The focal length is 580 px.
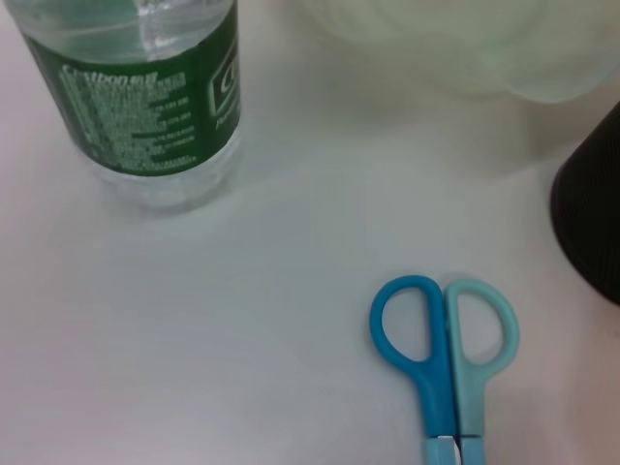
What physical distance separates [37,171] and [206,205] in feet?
0.20

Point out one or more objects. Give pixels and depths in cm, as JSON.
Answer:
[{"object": "bottle", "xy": [146, 97], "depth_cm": 15.7}]

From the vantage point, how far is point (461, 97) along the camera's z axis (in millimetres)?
251

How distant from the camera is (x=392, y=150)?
0.24m

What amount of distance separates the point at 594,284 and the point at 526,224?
0.03 metres

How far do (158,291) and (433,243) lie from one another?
0.332ft

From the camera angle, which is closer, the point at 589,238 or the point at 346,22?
the point at 589,238

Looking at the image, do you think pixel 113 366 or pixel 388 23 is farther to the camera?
pixel 388 23

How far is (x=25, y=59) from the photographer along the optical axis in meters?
0.24

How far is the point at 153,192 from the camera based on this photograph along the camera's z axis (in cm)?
20.0

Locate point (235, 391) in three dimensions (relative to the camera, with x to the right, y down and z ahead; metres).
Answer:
(-0.026, 0.051, 0.190)

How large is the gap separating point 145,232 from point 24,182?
48mm

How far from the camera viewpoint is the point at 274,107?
0.787 ft

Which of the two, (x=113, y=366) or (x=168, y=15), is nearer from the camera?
(x=168, y=15)

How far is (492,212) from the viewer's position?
228mm

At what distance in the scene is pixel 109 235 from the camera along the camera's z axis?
0.21 m

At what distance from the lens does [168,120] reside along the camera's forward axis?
0.17 m

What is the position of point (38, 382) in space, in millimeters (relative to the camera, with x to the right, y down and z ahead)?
(-87, 47, 186)
